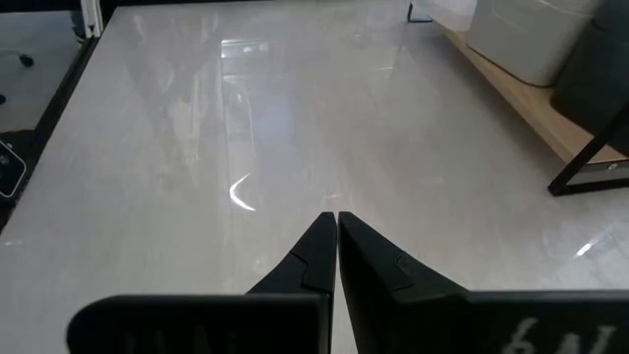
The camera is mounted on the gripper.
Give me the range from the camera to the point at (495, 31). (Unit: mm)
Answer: 392 millimetres
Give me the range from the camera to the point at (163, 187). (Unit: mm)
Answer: 309 millimetres
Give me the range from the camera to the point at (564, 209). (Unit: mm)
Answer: 308 millimetres
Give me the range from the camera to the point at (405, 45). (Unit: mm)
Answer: 527 millimetres
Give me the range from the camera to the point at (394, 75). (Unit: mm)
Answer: 464 millimetres
